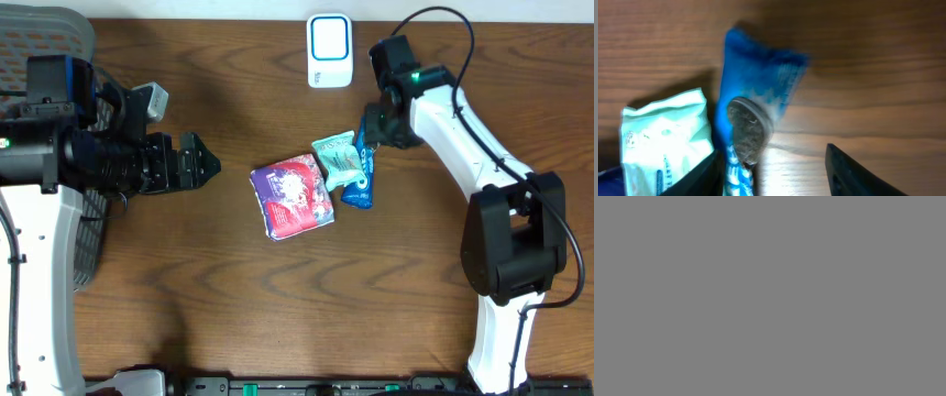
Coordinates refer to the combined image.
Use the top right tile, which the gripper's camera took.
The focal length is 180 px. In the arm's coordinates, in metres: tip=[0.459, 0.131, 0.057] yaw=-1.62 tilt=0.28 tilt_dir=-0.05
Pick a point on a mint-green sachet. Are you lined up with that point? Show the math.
Mint-green sachet: pixel (663, 136)
Spot straight below the gripper: (770, 126)
Error right in the picture ≈ -0.076 m
Error up in the picture ≈ 0.001 m
Picture right, in the arm's axes = (cos(yaw), sin(yaw)) = (cos(-1.62), sin(-1.62)) = (-0.049, -0.999)
Picture up, in the arm's axes = (-sin(yaw), cos(yaw)) = (0.999, -0.049)
Move = error right × picture right + error up × picture up = -0.076 × (-0.049, -0.999) + 0.001 × (0.999, -0.049) = (0.005, 0.076) m
Target = tip + move = (0.459, 0.131) + (0.005, 0.076) = (0.464, 0.207) m
Distance to move = √(0.005² + 0.076²) = 0.076 m
Lined up (within 0.02 m)? 0.076 ≥ 0.02, so no
